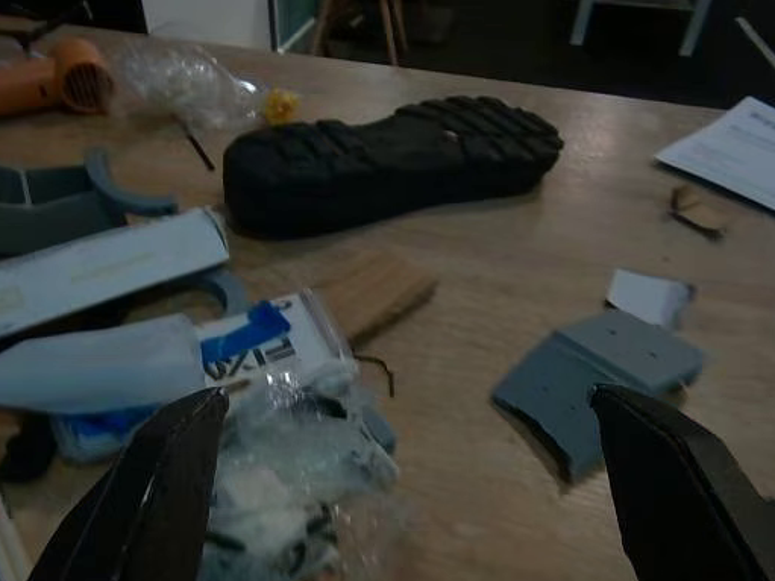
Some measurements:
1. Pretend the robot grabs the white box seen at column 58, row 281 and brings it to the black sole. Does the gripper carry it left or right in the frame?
right
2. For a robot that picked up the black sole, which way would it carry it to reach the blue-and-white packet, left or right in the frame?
left
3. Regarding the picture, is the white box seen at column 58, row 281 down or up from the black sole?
down
